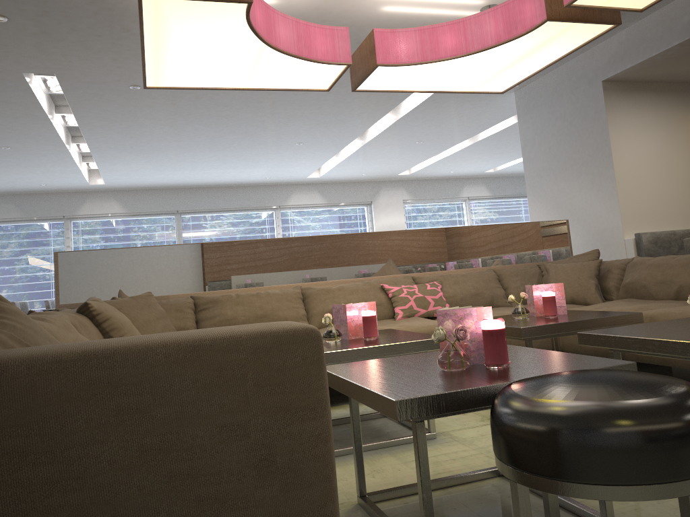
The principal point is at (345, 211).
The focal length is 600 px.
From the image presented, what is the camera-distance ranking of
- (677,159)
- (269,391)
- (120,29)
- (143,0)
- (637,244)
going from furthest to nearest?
1. (677,159)
2. (637,244)
3. (120,29)
4. (143,0)
5. (269,391)

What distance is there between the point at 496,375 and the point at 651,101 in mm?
4611

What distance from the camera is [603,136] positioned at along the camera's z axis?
201 inches

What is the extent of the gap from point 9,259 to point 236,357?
1012 centimetres

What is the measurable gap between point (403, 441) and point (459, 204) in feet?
32.0

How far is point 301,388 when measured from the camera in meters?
0.82

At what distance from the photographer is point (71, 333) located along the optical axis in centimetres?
188

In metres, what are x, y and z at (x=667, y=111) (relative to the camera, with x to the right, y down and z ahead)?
(2.85, -0.89, 5.27)

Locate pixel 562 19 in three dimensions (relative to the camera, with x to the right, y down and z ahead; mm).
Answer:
(1109, -983, 3039)

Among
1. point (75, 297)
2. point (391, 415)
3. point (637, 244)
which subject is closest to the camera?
point (391, 415)

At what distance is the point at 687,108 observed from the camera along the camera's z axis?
535 cm

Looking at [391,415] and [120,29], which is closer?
[391,415]

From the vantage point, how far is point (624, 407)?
40.0 inches

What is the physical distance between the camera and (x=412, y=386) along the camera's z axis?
1.44 meters

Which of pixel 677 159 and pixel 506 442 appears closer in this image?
pixel 506 442

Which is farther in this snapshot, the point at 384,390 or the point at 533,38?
the point at 533,38

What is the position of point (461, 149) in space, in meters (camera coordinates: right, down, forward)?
(1.79, -0.95, 9.10)

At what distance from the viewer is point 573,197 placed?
552 cm

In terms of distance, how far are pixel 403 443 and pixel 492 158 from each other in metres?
8.19

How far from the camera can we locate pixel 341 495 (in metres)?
1.91

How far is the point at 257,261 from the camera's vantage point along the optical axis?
4013mm

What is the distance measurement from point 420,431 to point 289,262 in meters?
2.76

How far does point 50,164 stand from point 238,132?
271 centimetres
